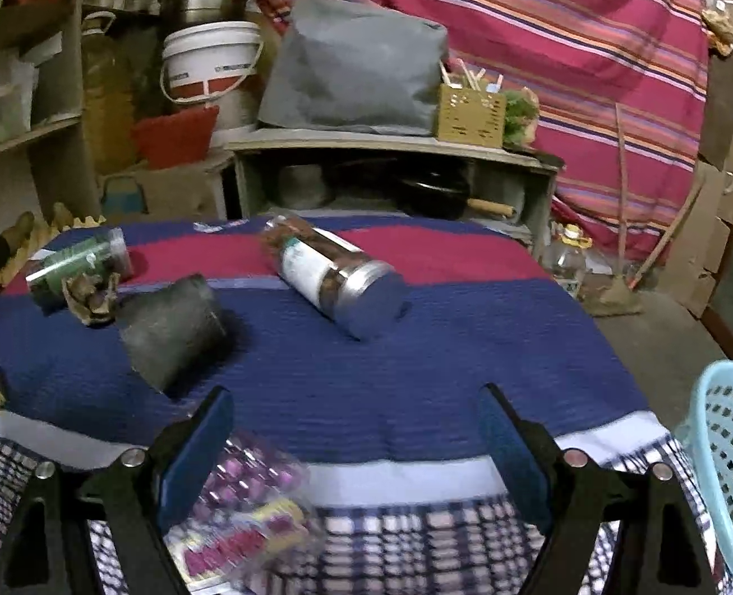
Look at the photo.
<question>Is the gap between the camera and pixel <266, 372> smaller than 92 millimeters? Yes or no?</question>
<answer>no</answer>
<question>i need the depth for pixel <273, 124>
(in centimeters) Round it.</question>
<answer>85 centimeters</answer>
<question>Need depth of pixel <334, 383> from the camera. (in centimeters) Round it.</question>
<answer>22 centimeters</answer>
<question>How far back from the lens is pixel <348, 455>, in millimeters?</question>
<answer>178 millimeters</answer>
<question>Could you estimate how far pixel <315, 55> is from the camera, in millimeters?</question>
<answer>662 millimeters</answer>
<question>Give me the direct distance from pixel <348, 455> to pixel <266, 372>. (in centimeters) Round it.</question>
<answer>9 centimeters</answer>
